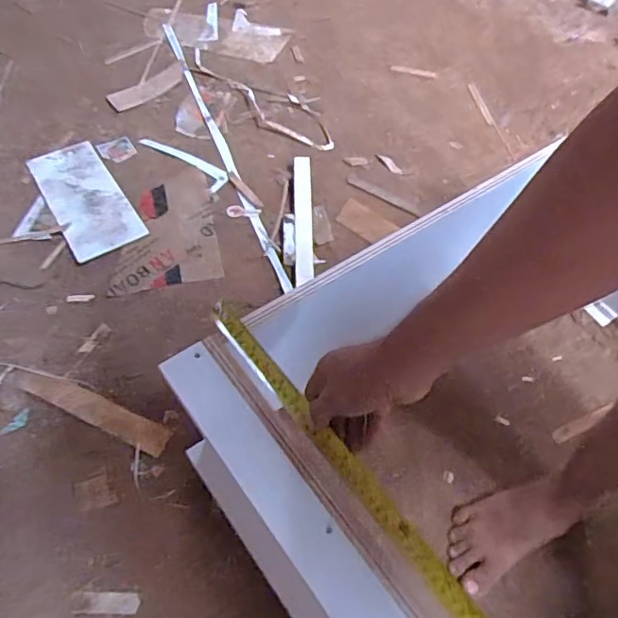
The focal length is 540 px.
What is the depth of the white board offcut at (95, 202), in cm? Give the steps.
Endpoints: (61, 149), (114, 250)
Physical size ≈ 23.6 cm
Size in the image = sqrt((114 - 61)^2 + (250 - 149)^2) = 114 px
Depth = focal length * physical size / size in the image = 540 * 23.6 / 114 = 111.8 cm
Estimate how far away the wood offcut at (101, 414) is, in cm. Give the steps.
Endpoints: (15, 371), (165, 447)
Physical size ≈ 27.0 cm
Size in the image = sqrt((165 - 15)^2 + (447 - 371)^2) = 168 px
Depth = focal length * physical size / size in the image = 540 * 27.0 / 168 = 86.8 cm
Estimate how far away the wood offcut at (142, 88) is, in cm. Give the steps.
Endpoints: (111, 106), (182, 72)
Physical size ≈ 19.3 cm
Size in the image = sqrt((182 - 111)^2 + (106 - 72)^2) = 79 px
Depth = focal length * physical size / size in the image = 540 * 19.3 / 79 = 131.9 cm
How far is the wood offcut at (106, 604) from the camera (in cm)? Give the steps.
Endpoints: (72, 602), (140, 604)
Physical size ≈ 8.9 cm
Size in the image = sqrt((140 - 72)^2 + (604 - 602)^2) = 68 px
Depth = focal length * physical size / size in the image = 540 * 8.9 / 68 = 70.7 cm
